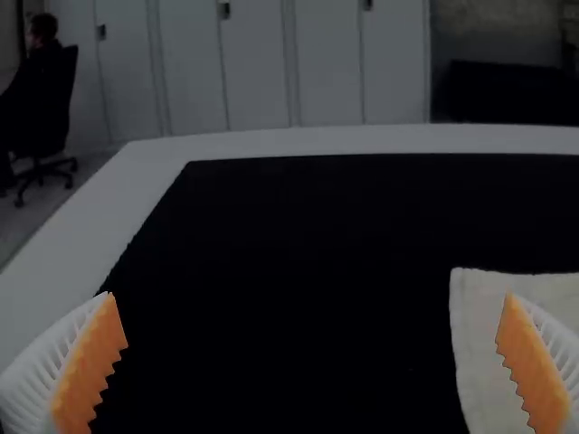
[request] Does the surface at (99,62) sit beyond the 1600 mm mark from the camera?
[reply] yes
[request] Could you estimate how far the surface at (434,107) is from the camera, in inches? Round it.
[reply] It's 141 in away.
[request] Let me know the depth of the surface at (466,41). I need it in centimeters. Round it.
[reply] Somewhere near 340 cm.
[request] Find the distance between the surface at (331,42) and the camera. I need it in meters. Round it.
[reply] It's roughly 3.13 m from the lens.
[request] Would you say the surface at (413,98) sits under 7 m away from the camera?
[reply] yes
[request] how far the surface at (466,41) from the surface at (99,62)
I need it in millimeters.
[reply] 2762 mm
